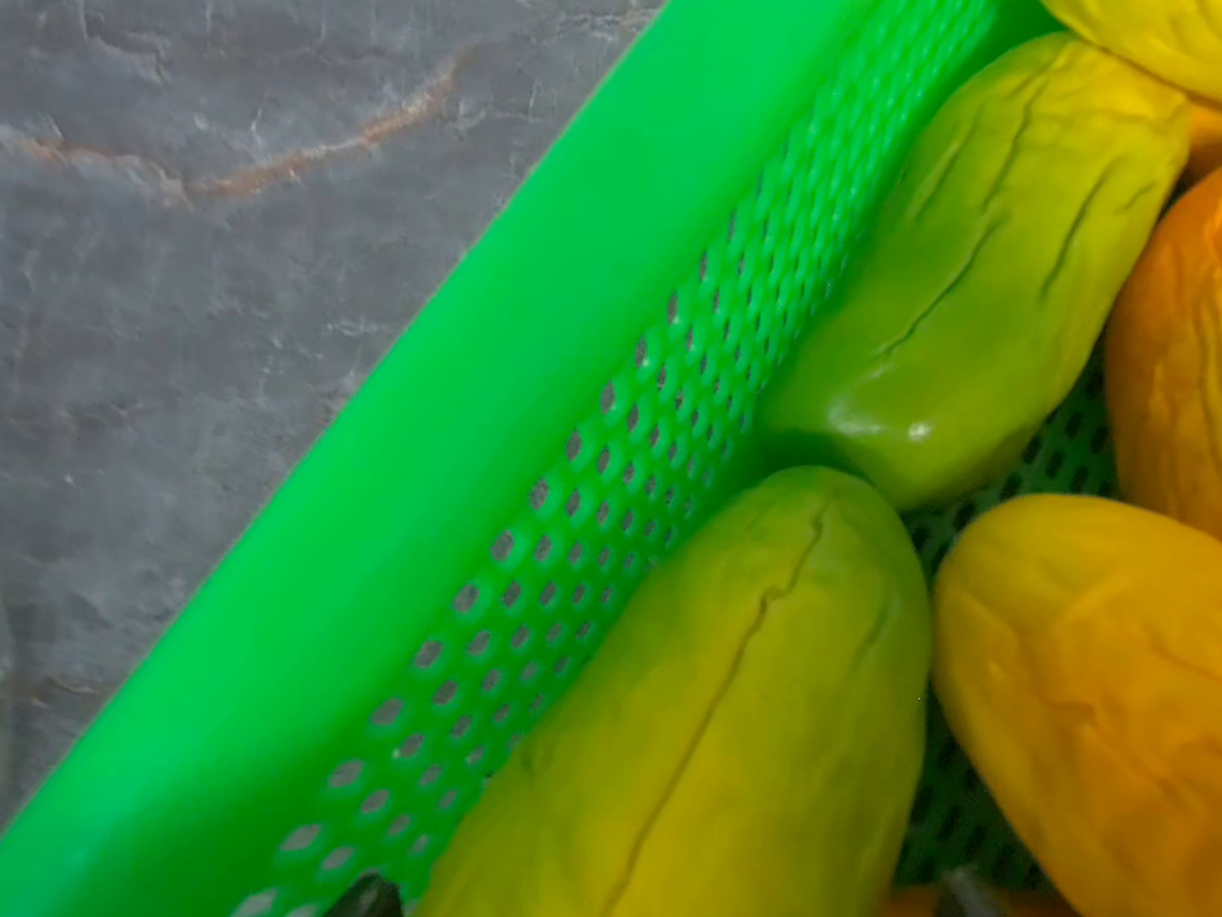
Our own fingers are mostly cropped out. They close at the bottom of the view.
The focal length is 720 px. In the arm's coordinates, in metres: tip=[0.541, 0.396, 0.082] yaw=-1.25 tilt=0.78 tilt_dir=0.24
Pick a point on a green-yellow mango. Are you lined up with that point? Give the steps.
Green-yellow mango: at (670, 745)
Spot straight below the gripper: (686, 907)
Error right in the picture: about -0.004 m
Error up in the picture: about 0.019 m
Picture right, in the arm's axes = (cos(yaw), sin(yaw)) = (cos(-1.25), sin(-1.25)) = (0.315, -0.949)
Picture up, in the arm's axes = (-sin(yaw), cos(yaw)) = (0.949, 0.315)
Move = error right * picture right + error up * picture up = -0.004 * (0.315, -0.949) + 0.019 * (0.949, 0.315) = (0.017, 0.010) m
Target = tip + move = (0.541, 0.396) + (0.017, 0.010) = (0.558, 0.406) m
Length of the move = sqrt(0.017^2 + 0.010^2) = 0.01972 m
Lined up (within 0.02 m)? 0.01972 < 0.02, so yes
